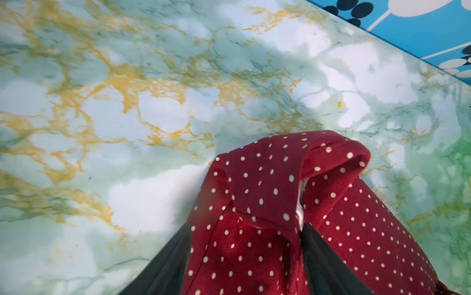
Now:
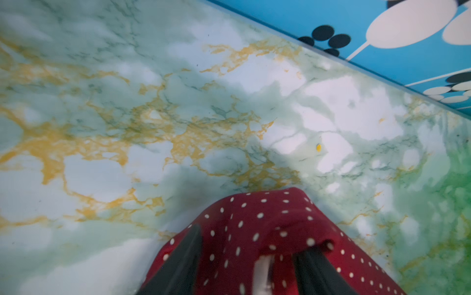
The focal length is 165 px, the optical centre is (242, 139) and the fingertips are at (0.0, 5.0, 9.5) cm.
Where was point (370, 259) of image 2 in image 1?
[383, 204]
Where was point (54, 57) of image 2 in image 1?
[130, 10]
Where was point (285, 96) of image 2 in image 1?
[312, 57]
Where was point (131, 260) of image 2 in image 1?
[187, 181]
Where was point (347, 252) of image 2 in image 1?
[365, 191]
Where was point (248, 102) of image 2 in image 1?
[281, 59]
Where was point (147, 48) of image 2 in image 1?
[200, 6]
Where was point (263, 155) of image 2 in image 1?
[292, 107]
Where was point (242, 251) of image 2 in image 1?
[290, 157]
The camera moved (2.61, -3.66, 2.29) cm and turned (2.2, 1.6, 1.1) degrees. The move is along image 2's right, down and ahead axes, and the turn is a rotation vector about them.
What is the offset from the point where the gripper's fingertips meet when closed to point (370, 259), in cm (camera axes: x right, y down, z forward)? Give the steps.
Same point in image 1: (383, 204)
Lens distortion: small
Corrected for the turn = (383, 204) rotated by (-2.2, -1.6, -1.1) degrees = (379, 207)
Parallax in y = 207 − 259 = -52 px
Pixels from centre = 207 − 139 = 68 px
Depth = (focal length × move down − pixels from centre × move ahead) / parallax = (165 × (-3.66) − 68 × 2.29) / (-52) = (-603.9 − 155.72) / (-52) = -759.62 / (-52) = 14.6 cm
Right of the camera ≈ 11.3 cm
Down from the camera ≈ 10.0 cm
From the fingertips = (right, down, depth) − fingertips = (11.3, 10.0, 14.6) − (0.0, 5.0, 9.5) = (11.3, 5.0, 5.1) cm
Is that point where the fingertips would close? no
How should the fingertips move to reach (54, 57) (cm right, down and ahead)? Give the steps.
Same point in image 1: (130, 10)
Lens distortion: small
Corrected for the turn = (130, 10) rotated by (-2.2, -1.6, -1.1) degrees = (124, 20)
Parallax in x = 124 − 54 = 70 px
Pixels from centre = 124 − 242 = -118 px
Depth = (focal length × move right − pixels from centre × move ahead) / parallax = (165 × 2.61 − (-118) × 2.29) / 70 = (430.65 − (-270.22)) / 70 = 700.87 / 70 = 10.0 cm
Right of the camera ≈ -11.4 cm
Down from the camera ≈ -4.6 cm
From the fingertips = (right, down, depth) − fingertips = (-11.4, -4.6, 10.0) − (0.0, 5.0, 9.5) = (-11.4, -9.6, 0.5) cm
Is that point where the fingertips would close? no
